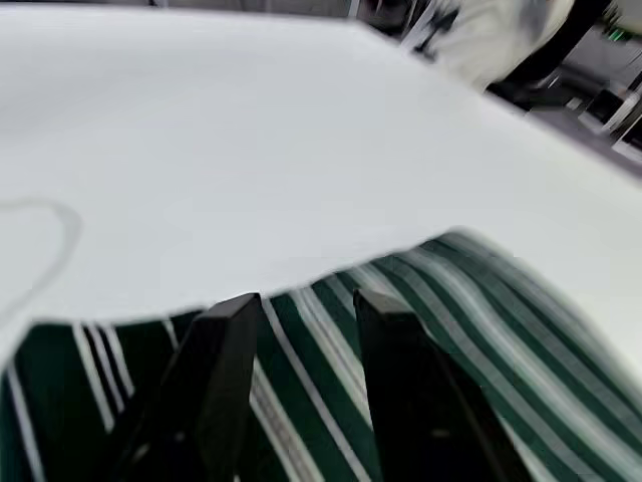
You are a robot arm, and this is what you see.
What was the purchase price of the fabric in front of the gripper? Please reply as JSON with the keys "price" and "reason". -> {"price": null, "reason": "The purchase price cannot be determined from the photo."}
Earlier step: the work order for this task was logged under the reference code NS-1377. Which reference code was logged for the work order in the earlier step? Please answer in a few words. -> Reference code NS-1377.
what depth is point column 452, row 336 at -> 18.3 cm
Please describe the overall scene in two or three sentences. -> Two dark gripper fingers extend from the bottom of the view over a dark green fabric with white and grey stripes. The fabric lies on a broad white surface. Beyond the edge of that surface, the background is blurred, with a pale form and various dark objects visible towards the upper right.
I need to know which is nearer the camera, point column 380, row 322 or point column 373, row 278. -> point column 380, row 322
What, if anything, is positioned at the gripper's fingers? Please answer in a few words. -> A green and white striped cloth.
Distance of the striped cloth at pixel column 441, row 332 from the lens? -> 18.4 cm
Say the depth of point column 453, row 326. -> 18.7 cm
